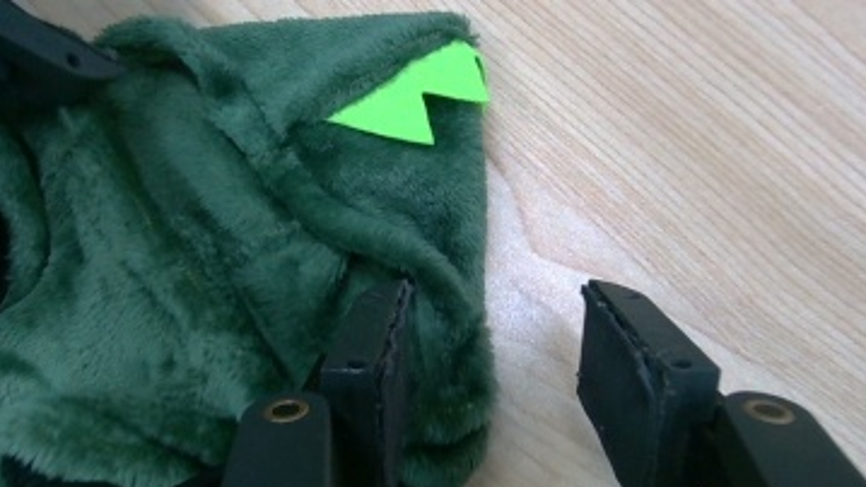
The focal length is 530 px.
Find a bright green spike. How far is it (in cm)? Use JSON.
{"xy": [387, 114], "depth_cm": 12.1}
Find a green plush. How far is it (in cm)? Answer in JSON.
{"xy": [211, 213], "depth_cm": 11.8}
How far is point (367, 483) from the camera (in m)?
0.07
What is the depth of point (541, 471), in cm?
12.4
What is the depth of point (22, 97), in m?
0.12
